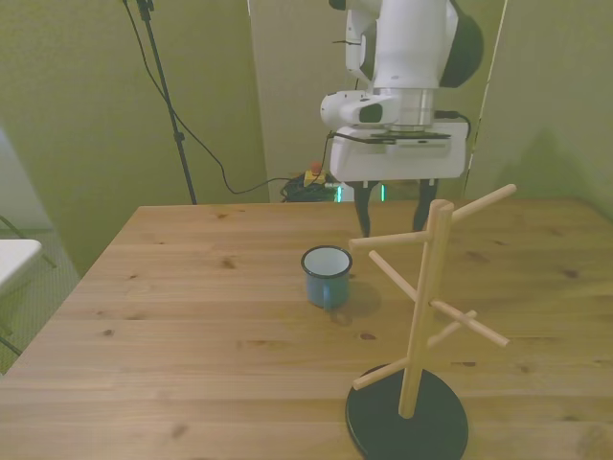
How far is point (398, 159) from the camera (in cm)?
54.2
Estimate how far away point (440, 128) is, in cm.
53.7
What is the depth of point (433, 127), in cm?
53.5
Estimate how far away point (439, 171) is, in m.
0.559
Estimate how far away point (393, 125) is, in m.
0.504
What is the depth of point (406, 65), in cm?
48.1
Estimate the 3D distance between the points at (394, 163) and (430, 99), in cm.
9.6
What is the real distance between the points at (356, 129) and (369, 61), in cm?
11.3
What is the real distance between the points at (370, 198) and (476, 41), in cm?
26.8
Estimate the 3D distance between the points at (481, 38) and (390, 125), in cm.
20.2
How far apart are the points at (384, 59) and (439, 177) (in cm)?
18.9
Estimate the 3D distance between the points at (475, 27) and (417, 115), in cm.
17.6
